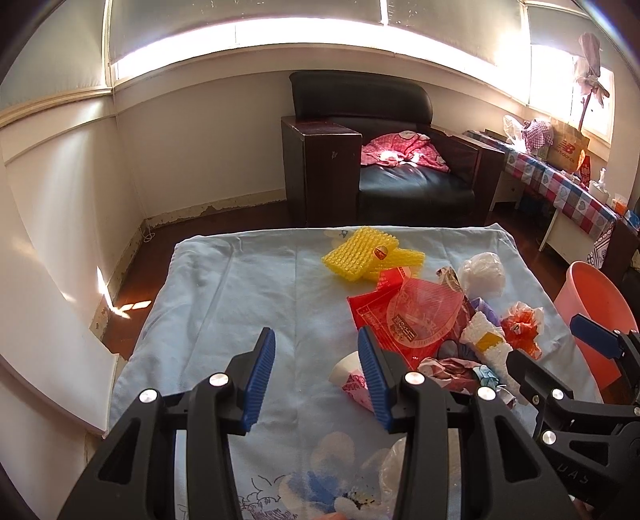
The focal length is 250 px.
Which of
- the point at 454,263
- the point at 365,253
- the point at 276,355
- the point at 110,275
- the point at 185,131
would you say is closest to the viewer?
the point at 276,355

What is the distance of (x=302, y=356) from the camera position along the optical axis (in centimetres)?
21.4

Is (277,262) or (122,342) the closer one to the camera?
(277,262)

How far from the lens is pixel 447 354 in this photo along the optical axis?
18.6 cm

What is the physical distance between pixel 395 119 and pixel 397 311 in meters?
1.30

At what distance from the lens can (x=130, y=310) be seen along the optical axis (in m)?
0.88

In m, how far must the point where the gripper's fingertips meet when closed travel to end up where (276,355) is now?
0.10

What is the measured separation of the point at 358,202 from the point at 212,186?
3.300 ft

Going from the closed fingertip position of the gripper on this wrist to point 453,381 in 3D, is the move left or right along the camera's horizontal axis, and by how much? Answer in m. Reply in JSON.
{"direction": "right", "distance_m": 0.099}

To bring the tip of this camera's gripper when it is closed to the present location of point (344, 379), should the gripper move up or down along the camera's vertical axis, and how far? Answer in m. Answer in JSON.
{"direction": "down", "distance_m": 0.042}

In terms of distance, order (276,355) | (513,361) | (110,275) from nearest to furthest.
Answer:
(513,361) < (276,355) < (110,275)

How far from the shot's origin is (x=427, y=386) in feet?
0.23

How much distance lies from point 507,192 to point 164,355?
216.8 centimetres

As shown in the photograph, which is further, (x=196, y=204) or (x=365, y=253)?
(x=196, y=204)

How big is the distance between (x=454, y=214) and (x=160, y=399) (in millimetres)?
1111

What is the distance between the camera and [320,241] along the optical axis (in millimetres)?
327

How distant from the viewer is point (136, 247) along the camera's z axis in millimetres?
1204

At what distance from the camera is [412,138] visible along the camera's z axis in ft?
3.50

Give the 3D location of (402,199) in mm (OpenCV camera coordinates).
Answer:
(305, -260, 832)

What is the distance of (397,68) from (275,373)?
1.63 m

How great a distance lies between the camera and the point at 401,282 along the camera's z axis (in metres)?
0.22

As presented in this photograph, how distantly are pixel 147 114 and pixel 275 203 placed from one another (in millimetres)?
1007

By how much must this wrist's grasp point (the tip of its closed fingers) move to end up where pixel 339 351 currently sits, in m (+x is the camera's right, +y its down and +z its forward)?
(0.020, 0.038, 0.087)

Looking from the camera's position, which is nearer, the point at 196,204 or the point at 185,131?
the point at 185,131

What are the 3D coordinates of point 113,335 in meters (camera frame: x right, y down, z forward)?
(-0.884, 0.276, 0.765)

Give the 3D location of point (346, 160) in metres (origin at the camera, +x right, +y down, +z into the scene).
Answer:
(0.089, -0.349, 0.715)

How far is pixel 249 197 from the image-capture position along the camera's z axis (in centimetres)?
147.7
